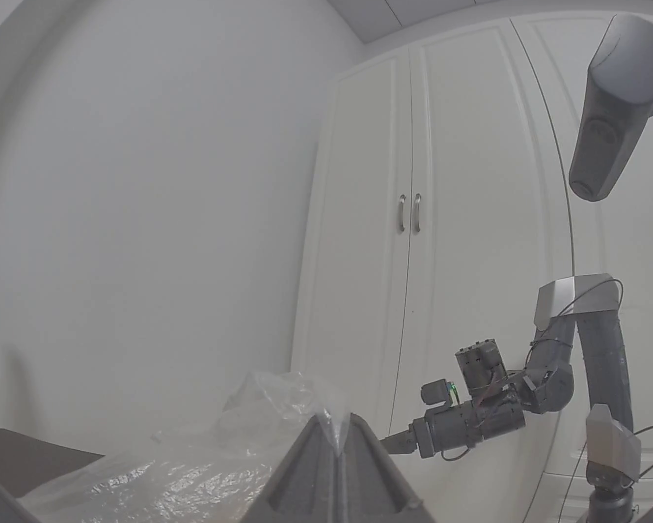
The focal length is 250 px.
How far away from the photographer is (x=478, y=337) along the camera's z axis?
0.51m

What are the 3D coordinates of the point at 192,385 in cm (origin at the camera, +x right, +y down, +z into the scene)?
(-46.5, 41.5, 75.2)

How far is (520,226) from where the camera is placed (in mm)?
498

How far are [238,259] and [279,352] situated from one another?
44.1cm

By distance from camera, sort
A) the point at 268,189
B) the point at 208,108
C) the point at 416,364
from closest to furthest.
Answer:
1. the point at 416,364
2. the point at 208,108
3. the point at 268,189

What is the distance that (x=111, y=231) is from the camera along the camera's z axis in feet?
1.96

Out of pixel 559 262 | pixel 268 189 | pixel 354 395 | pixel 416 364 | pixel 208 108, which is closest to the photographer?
pixel 559 262

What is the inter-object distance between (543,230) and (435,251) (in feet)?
0.88

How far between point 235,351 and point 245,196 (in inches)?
23.42

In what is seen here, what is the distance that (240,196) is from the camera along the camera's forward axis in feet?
3.10

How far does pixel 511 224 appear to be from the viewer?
1.677 ft

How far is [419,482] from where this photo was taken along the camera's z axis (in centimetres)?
48.8

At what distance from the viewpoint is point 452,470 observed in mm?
452

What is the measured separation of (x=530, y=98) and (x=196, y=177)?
105.2cm

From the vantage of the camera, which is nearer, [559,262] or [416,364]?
[559,262]

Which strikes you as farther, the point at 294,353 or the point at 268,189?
the point at 268,189

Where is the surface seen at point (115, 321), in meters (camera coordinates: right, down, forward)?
(-0.608, 0.158, 0.590)

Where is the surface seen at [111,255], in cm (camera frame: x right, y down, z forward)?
(-61.1, -2.8, 59.7)

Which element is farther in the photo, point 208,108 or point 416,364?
point 208,108

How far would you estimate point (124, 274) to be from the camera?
0.62 meters

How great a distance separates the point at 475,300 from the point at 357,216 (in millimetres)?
431

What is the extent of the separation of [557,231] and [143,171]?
111.7 centimetres

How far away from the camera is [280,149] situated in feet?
3.62
